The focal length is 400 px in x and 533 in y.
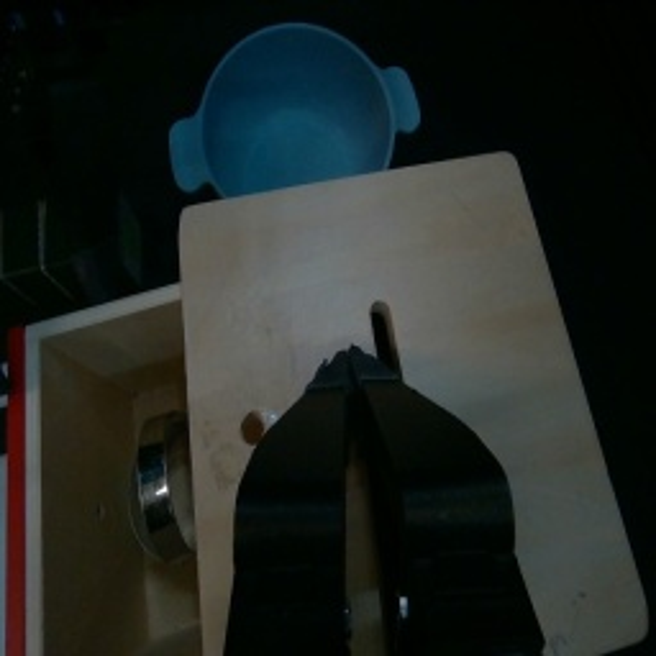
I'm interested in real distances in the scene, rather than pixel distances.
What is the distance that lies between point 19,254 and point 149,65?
0.590 ft

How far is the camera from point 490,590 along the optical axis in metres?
0.067

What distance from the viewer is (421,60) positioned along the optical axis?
0.369 metres

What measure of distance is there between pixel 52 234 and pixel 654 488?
1.391ft

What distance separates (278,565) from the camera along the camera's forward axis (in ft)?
0.232

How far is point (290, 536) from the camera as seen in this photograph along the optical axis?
7.0cm

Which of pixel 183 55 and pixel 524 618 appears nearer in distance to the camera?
pixel 524 618

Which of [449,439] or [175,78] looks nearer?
[449,439]

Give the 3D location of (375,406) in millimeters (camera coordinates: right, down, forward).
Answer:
(12, 15, 101)

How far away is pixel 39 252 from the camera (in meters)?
0.236

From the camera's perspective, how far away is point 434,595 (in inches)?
2.65

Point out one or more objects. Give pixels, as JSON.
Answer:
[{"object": "wooden box", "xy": [449, 283]}]

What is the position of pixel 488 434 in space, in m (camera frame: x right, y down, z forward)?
(0.056, 0.028, 0.140)

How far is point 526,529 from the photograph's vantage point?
0.438 feet

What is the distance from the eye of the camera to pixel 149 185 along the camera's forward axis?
314mm

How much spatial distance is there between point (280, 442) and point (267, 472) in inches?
0.40

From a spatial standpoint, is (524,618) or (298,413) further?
(298,413)
